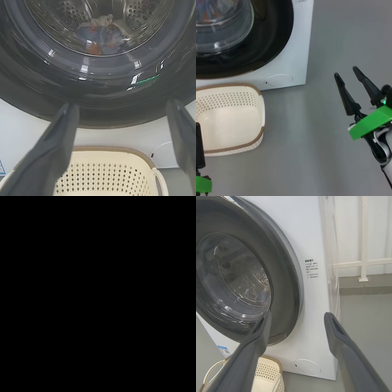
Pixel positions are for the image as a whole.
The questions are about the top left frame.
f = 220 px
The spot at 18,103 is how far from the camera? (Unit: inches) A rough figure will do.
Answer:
15
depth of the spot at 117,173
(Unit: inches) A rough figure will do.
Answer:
21
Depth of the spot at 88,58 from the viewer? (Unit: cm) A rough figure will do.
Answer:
41
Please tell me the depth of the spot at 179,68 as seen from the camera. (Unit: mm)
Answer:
363
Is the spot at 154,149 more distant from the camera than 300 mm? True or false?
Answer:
true
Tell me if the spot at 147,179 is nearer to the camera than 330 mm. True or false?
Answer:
false
